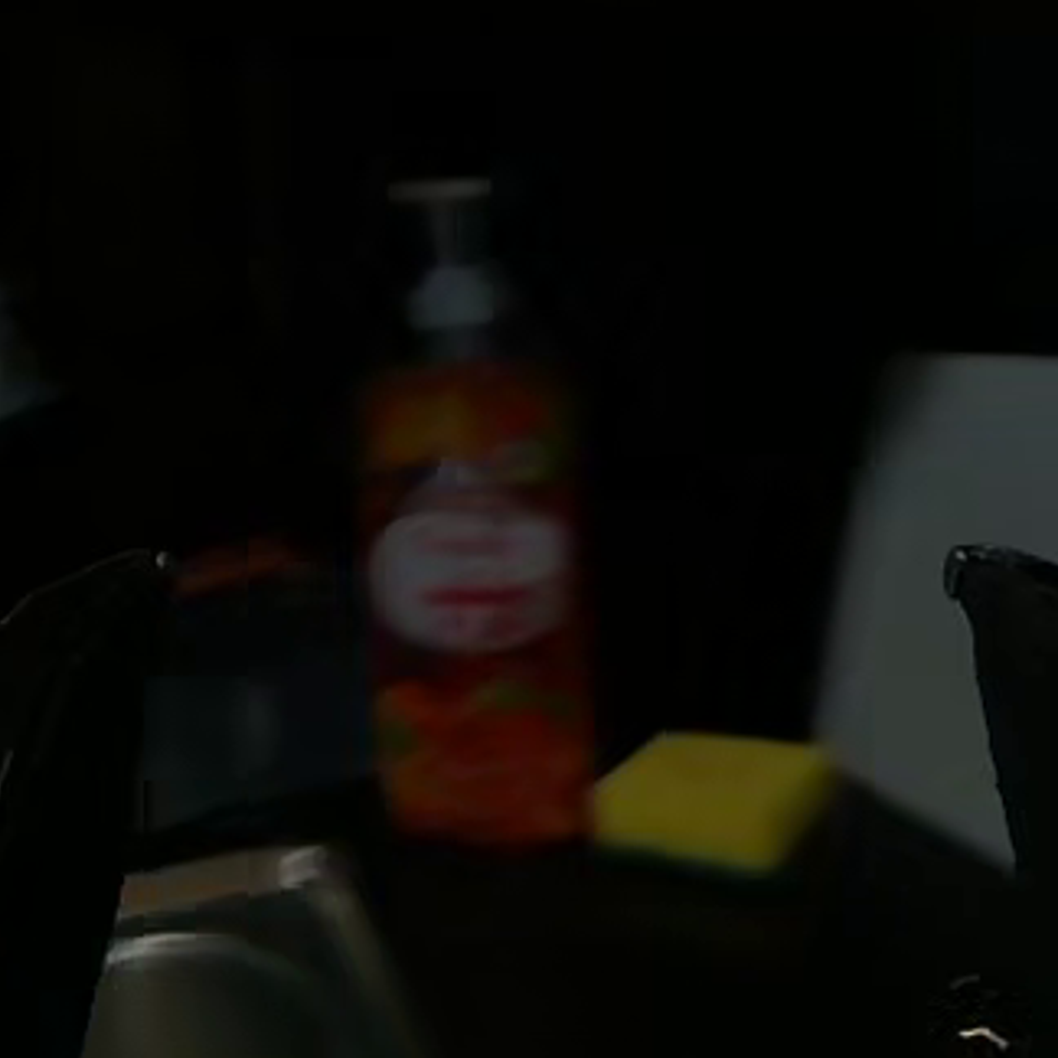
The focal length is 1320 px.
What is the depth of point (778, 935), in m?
0.453
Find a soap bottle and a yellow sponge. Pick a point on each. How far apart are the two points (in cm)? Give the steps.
Soap bottle: pixel (468, 448), depth ≈ 49.9 cm
Yellow sponge: pixel (729, 804), depth ≈ 49.3 cm
Gap in the image plane ≈ 16.5 cm
Depth gap = 49.9 − 49.3 = 0.6 cm
Total distance = √(gap in the image plane² + depth gap²) = √(16.5² + 0.6²) = 16.5 cm
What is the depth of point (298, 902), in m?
0.544
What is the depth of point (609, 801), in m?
0.510
